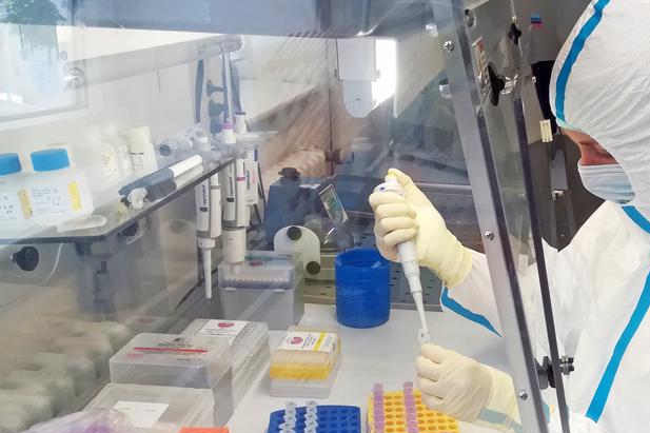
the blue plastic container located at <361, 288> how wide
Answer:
0.08 m
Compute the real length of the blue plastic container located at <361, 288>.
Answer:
0.12 m
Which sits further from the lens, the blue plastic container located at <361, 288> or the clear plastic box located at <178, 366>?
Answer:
The blue plastic container
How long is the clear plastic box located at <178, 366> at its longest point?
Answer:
0.14 m
